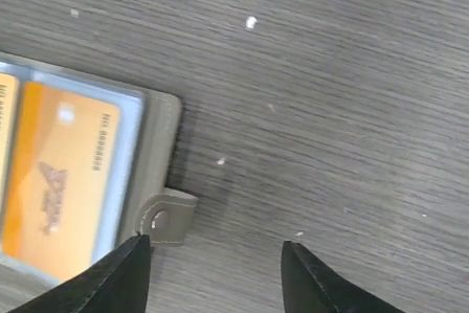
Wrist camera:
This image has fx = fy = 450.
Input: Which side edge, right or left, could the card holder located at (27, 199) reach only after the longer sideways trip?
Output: Right
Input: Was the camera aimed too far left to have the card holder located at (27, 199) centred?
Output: No
